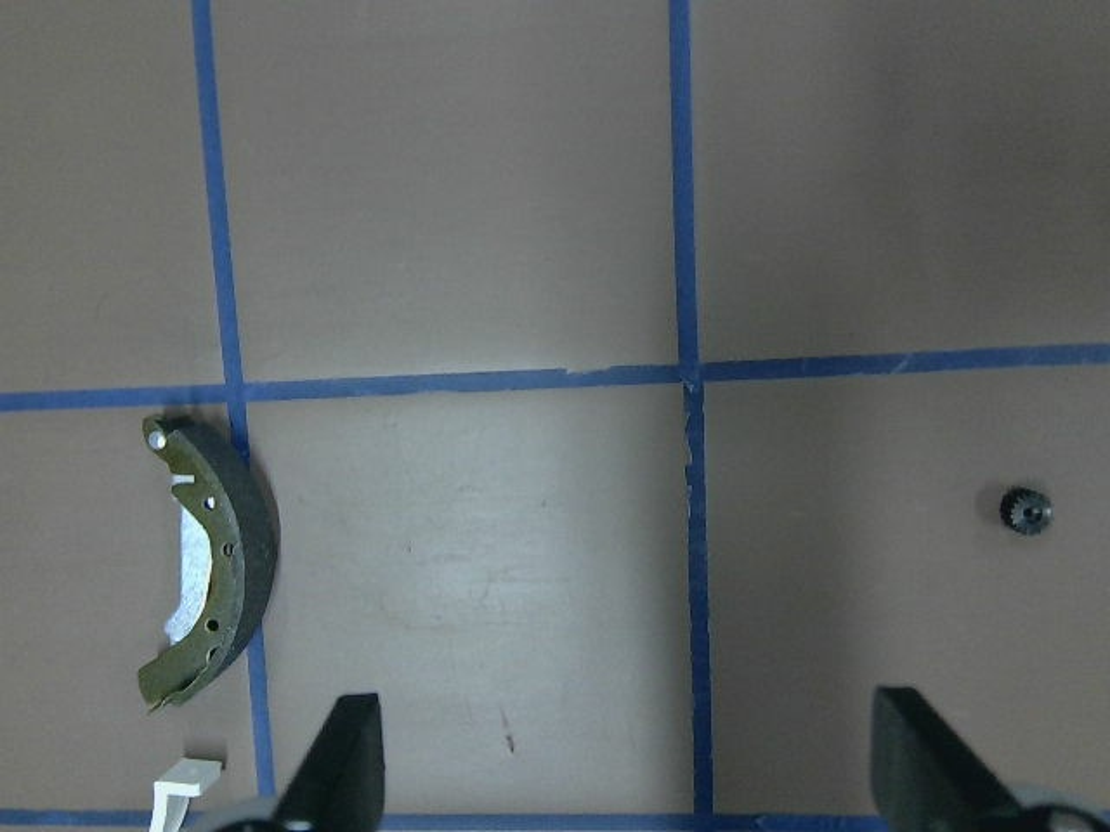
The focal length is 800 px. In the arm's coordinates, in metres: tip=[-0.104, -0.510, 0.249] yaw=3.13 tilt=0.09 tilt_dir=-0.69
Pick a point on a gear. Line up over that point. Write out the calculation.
Gear: at (1027, 510)
Spot straight below the gripper: (623, 501)
Gap right in the picture ≈ 0.199 m
Gap up in the picture ≈ -0.007 m
Picture right, in the arm's axes = (cos(yaw), sin(yaw)) = (cos(3.13), sin(3.13)) = (-1.000, 0.012)
Picture up, in the arm's axes = (-sin(yaw), cos(yaw)) = (-0.012, -1.000)
Move = gap right × picture right + gap up × picture up = 0.199 × (-1.000, 0.012) + (-0.007) × (-0.012, -1.000) = (-0.199, 0.009) m
Target = tip + move = (-0.104, -0.510) + (-0.199, 0.009) = (-0.303, -0.501) m
Distance to move = √((-0.199)² + 0.009²) = 0.199 m
Lined up before moving (within 0.02 m)? 0.199 ≥ 0.02, so no
